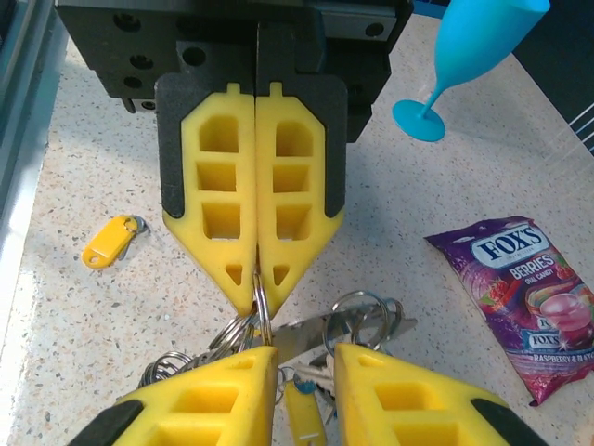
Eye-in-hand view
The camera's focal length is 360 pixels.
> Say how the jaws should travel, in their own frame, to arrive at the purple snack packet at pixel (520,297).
Right by 193 mm, down by 124 mm, forward by 189 mm.
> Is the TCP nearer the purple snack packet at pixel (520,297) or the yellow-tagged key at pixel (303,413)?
The yellow-tagged key.
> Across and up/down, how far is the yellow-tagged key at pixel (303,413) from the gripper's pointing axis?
Right by 1 mm, down by 149 mm.
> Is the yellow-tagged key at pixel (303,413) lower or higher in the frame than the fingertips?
Lower.
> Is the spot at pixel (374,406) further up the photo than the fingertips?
No.
